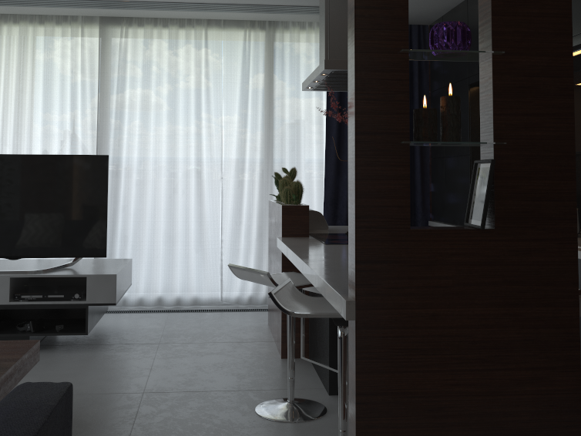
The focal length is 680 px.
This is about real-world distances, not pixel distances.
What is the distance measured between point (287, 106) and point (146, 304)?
2.15 metres

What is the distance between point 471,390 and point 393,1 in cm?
125

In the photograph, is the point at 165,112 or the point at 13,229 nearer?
the point at 13,229

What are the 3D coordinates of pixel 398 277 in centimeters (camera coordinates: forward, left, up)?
(217, -34, -18)

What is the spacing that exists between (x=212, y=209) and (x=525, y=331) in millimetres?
4135

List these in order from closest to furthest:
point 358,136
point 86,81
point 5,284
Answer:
point 358,136 < point 5,284 < point 86,81

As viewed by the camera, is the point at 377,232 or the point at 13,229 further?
the point at 13,229

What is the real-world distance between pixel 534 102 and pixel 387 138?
50 centimetres

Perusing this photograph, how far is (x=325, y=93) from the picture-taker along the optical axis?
615 cm

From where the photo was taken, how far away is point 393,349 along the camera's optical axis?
2183mm

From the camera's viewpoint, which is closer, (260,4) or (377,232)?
(377,232)

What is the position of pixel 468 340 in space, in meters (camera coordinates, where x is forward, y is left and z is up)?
(2.21, -0.56, -0.38)

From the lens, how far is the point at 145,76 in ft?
19.4

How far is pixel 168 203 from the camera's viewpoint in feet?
19.7

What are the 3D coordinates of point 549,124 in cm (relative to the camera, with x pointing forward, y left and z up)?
(220, -84, 30)

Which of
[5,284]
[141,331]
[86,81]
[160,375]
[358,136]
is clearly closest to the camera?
[358,136]

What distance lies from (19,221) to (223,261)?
6.50 feet

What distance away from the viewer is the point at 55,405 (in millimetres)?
1973

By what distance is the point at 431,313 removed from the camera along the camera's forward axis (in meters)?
2.19

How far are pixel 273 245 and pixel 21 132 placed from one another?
8.44ft

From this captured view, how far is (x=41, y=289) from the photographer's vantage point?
464 cm

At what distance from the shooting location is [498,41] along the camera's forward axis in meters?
2.17

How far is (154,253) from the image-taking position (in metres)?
6.03
